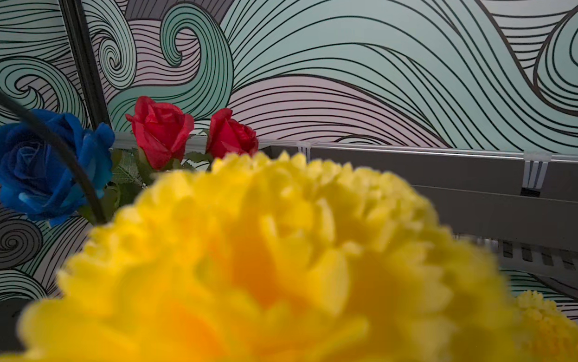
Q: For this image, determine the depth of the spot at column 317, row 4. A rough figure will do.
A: roughly 18 in
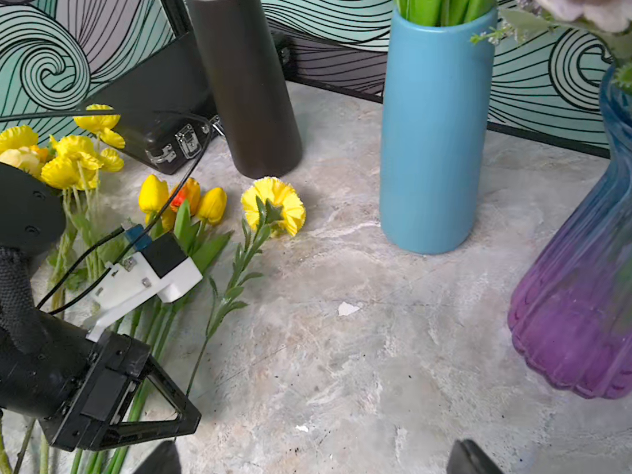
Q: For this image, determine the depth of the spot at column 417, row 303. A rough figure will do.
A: roughly 15 in
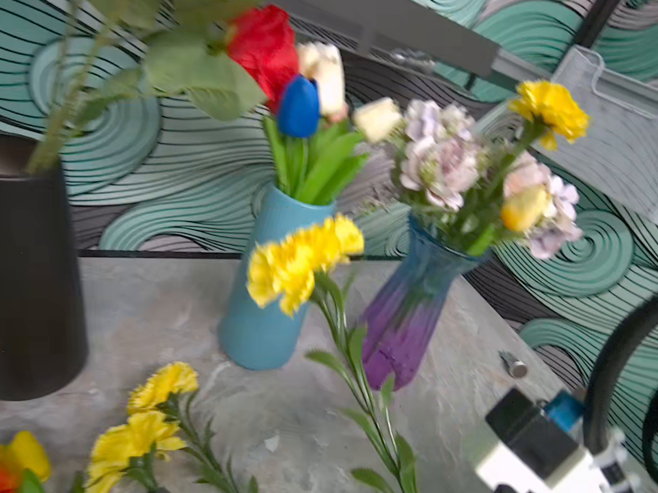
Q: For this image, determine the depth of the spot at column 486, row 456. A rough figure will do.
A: roughly 7 in
